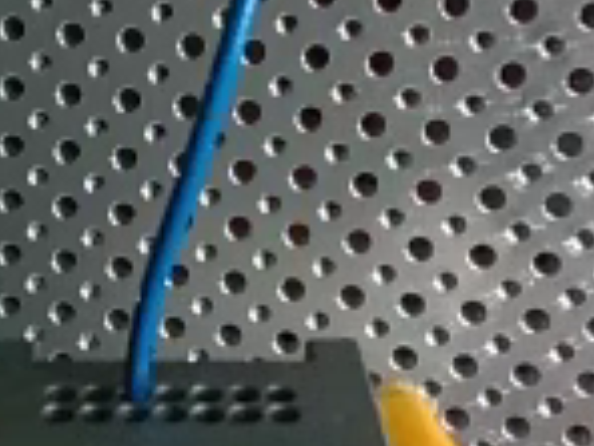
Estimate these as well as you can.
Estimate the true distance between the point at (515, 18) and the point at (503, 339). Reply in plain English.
The distance separating the point at (515, 18) and the point at (503, 339) is roughly 108 mm.

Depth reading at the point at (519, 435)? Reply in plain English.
The point at (519, 435) appears at a camera distance of 425 mm.

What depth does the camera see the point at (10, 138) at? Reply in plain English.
From the lens, the point at (10, 138) is about 406 mm away.

